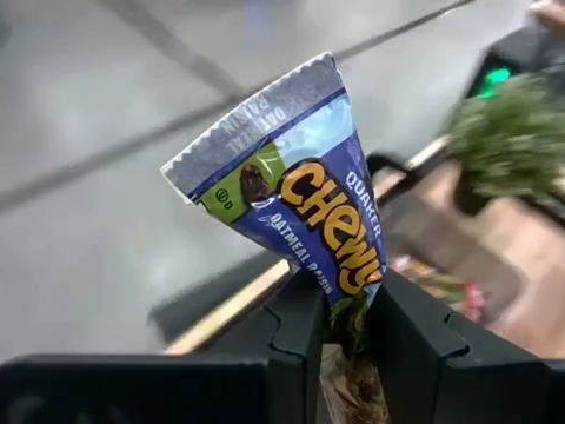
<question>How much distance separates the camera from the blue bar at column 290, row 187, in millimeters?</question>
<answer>86 millimeters</answer>
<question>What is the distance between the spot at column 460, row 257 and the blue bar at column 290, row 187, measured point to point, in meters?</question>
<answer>0.565 meters</answer>
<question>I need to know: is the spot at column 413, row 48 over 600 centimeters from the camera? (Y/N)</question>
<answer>N</answer>
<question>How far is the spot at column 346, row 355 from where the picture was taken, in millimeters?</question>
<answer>97 millimeters</answer>
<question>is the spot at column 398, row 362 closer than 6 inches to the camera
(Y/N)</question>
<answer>Y</answer>
